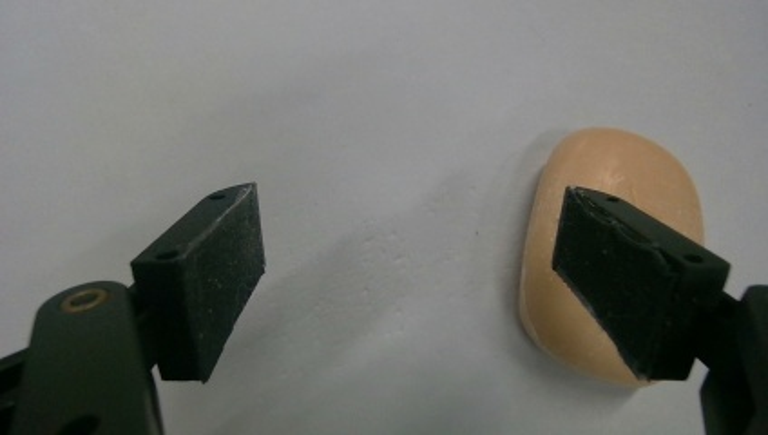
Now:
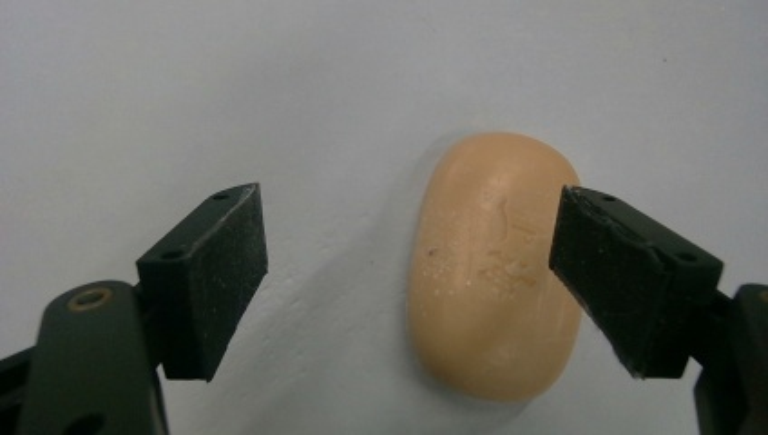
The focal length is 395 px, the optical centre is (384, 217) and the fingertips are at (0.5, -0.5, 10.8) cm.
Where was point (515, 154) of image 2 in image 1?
[623, 149]
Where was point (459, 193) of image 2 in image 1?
[571, 179]
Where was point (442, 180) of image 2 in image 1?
[556, 167]
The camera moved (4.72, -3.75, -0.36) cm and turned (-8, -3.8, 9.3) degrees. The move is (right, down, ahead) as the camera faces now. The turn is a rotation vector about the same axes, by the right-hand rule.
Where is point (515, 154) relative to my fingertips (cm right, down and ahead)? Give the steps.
Same point in image 1: (623, 149)
Lens distortion: small
With the camera's turn undone = (623, 149) rotated by (8, 3.8, -9.3) degrees = (651, 42)
Disparity in x = 651 - 515 = 136 px
Pixels from centre = 651 - 384 = 267 px
Depth = (focal length * move right - pixels from centre * move ahead) / disparity = (395 * 4.72 - 267 * (-0.36)) / 136 = (1864.4 - (-96.12)) / 136 = 1960.52 / 136 = 14.4 cm
Right of the camera = (x - centre x) * depth / focal length = (515 - 384) * 14.4 / 395 = 4.8 cm
Down from the camera = (y - centre y) * depth / focal length = (154 - 217) * 14.4 / 395 = -2.3 cm
Offset = (right, down, depth) - fingertips = (4.8, -2.3, 14.4) - (0.5, -0.5, 10.8) = (4.3, -1.8, 3.6) cm
Between the fingers? no
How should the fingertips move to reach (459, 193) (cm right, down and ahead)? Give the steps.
Same point in image 1: (571, 179)
Lens distortion: small
With the camera's turn undone = (571, 179) rotated by (8, 3.8, -9.3) degrees = (596, 86)
Disparity in x = 596 - 459 = 137 px
Pixels from centre = 596 - 384 = 212 px
Depth = (focal length * move right - pixels from centre * move ahead) / disparity = (395 * 4.72 - 212 * (-0.36)) / 137 = (1864.4 - (-76.32)) / 137 = 1940.72 / 137 = 14.2 cm
Right of the camera = (x - centre x) * depth / focal length = (459 - 384) * 14.2 / 395 = 2.7 cm
Down from the camera = (y - centre y) * depth / focal length = (193 - 217) * 14.2 / 395 = -0.9 cm
Offset = (right, down, depth) - fingertips = (2.7, -0.9, 14.2) - (0.5, -0.5, 10.8) = (2.2, -0.4, 3.4) cm
Between the fingers? no
